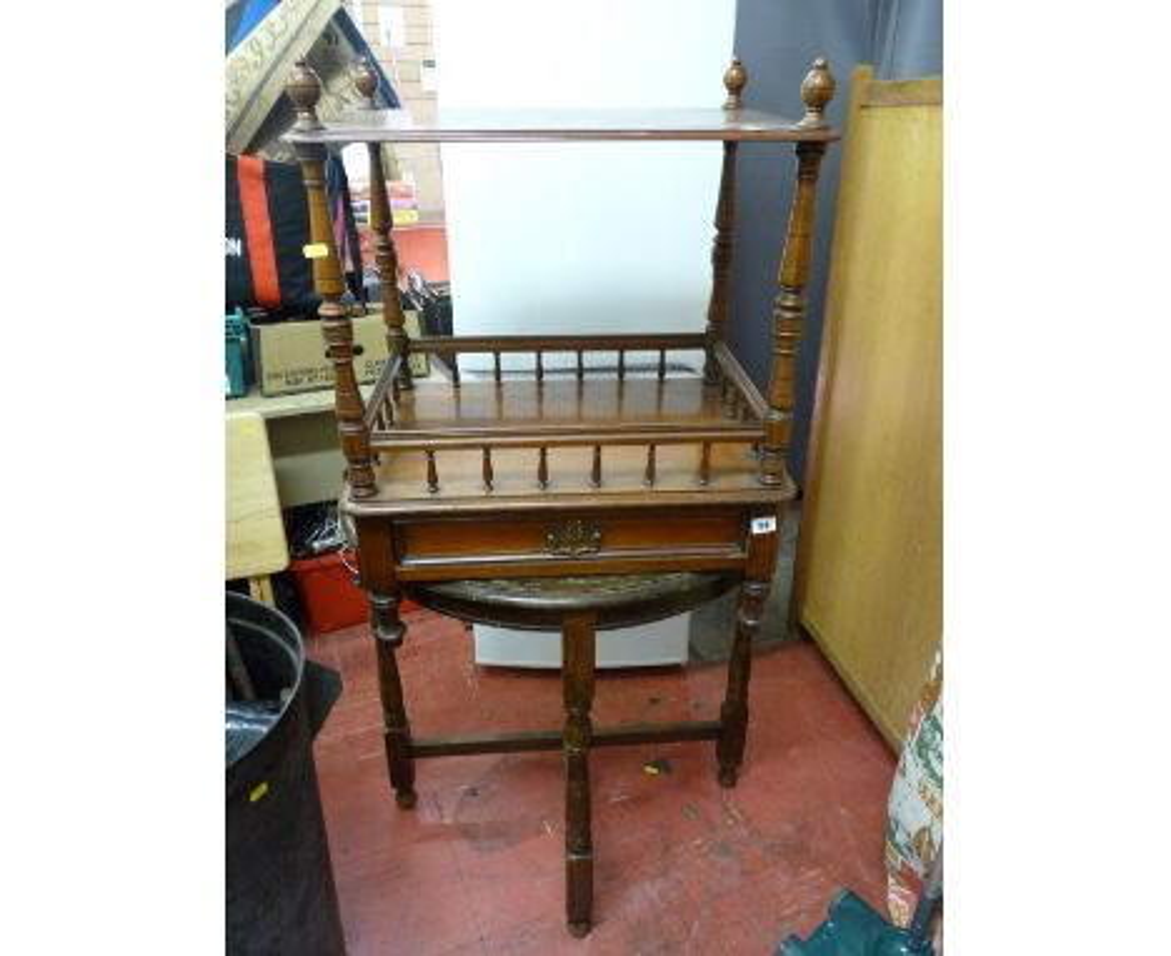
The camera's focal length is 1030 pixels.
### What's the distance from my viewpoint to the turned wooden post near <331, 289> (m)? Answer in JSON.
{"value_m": 1.21}

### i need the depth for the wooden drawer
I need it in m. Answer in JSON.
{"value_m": 1.37}

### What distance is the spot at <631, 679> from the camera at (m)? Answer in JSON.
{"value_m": 2.13}

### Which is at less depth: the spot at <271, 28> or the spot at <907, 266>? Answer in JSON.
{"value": "spot at <907, 266>"}

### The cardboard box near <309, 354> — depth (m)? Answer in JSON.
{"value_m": 2.01}

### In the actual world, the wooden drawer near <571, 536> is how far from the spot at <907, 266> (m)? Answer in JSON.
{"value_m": 0.75}

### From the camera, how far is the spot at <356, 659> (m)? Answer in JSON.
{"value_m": 2.16}

